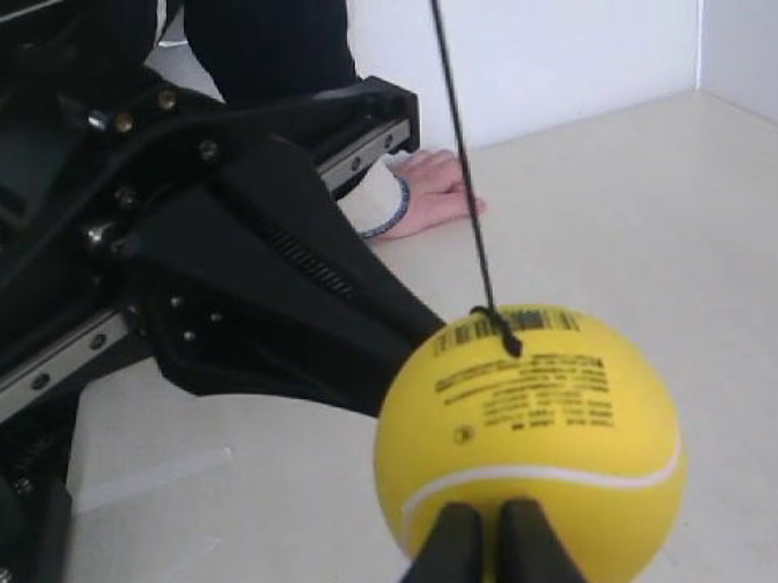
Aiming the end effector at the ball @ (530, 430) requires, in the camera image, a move up.
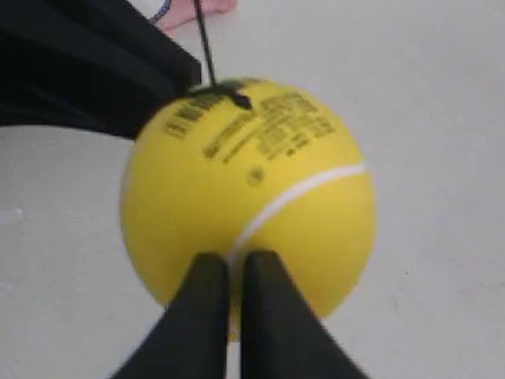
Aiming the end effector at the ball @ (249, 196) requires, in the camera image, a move up.
